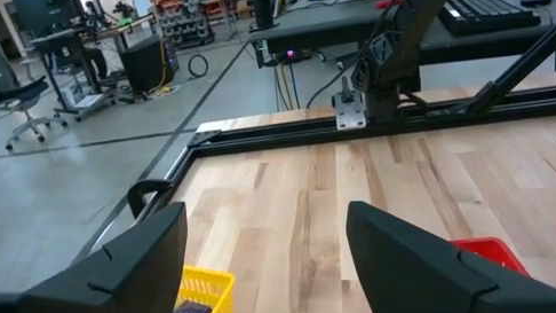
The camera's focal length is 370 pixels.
Query: Based on the image, should the gripper go left or right to approach the yellow tray at (207, 284)?
Result: Left.
Query: Which horizontal direction in the frame leads the yellow tray at (207, 284) to the red tray at (498, 249)?
Result: Right.
Query: With a forward move of 0.3 m, do the fingertips end up short of where they'd be level with the red tray at (498, 249)? Answer yes or no.
Result: No.
